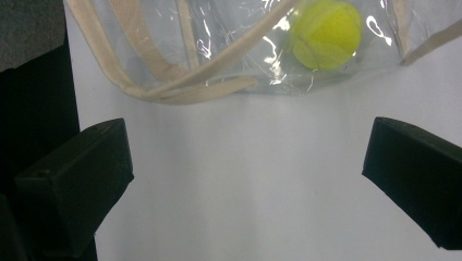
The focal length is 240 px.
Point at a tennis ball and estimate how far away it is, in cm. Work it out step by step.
Position in the image: (326, 28)
Edges: (290, 34), (361, 34)
Span in pixels = 361 − 290 = 71 px
Real span ≈ 7.4 cm
Depth = focal length × real span / span in pixels = 240 × 7.4 / 71 = 25.0 cm
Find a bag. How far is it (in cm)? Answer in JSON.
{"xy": [185, 51], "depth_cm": 27.3}
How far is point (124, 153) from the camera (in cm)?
8.5
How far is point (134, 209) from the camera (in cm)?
26.1
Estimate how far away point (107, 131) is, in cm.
7.6
